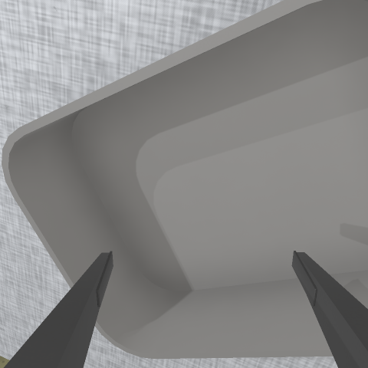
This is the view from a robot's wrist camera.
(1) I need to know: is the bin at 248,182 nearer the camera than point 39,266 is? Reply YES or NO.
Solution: YES
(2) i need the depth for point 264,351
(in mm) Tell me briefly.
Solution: Maybe 228 mm.
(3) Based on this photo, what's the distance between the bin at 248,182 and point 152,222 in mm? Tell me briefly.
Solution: About 93 mm.
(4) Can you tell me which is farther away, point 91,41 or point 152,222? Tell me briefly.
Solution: The more distant is point 152,222.
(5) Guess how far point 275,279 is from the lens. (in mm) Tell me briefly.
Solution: Depth: 285 mm.
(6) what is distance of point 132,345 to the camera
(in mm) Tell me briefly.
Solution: Around 279 mm.
